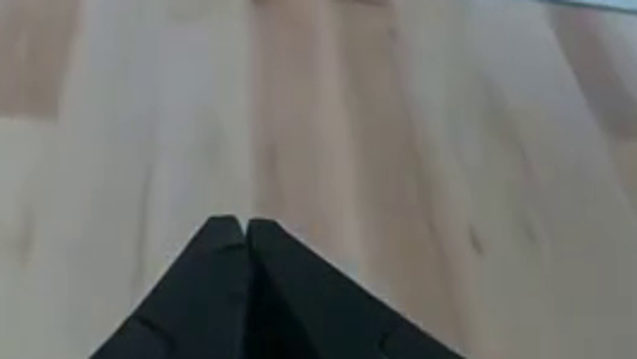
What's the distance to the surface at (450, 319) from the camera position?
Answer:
approx. 320 mm
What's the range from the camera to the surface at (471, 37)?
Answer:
approx. 445 mm
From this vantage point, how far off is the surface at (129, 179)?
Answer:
approx. 320 mm
